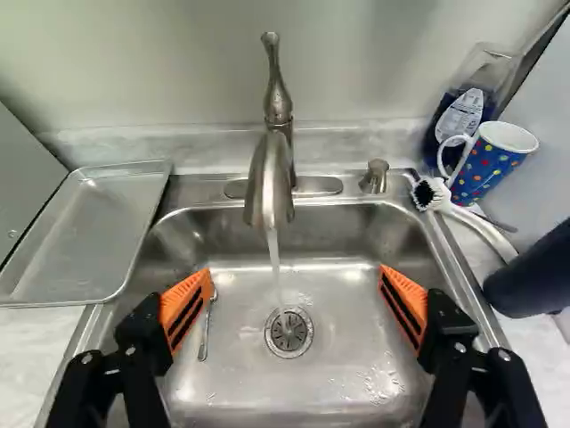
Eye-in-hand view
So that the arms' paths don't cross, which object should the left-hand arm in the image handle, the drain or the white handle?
the drain
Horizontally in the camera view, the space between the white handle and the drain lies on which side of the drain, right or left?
right
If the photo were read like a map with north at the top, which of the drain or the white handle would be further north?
the white handle
